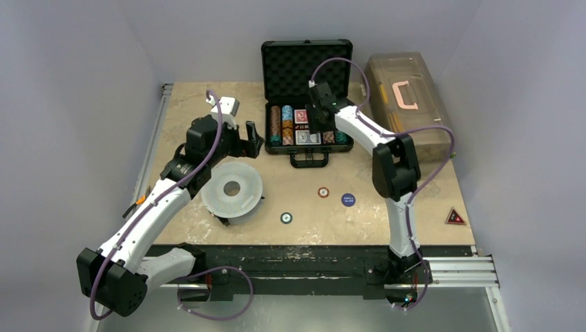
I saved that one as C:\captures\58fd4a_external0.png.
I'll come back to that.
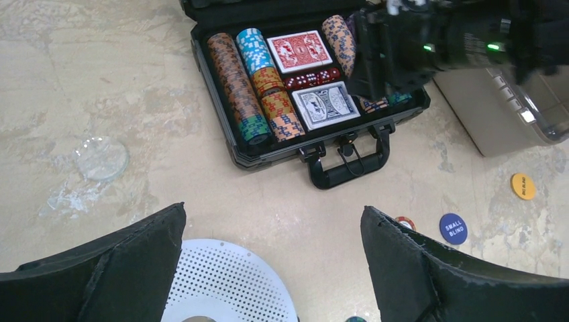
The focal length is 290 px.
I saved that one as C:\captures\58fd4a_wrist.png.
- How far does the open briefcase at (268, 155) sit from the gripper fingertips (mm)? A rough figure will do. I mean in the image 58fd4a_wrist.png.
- approximately 212 millimeters
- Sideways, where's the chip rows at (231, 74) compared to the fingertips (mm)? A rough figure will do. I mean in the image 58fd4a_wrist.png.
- left by 69 millimeters
